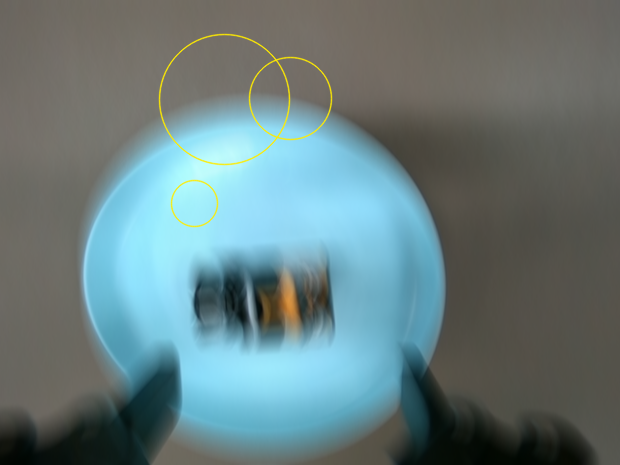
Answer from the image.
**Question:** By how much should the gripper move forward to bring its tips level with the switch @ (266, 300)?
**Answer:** 1.4 cm

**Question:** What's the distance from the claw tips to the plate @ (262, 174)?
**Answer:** 9.9 cm

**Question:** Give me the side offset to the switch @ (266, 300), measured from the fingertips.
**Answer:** 1.1 cm to the left

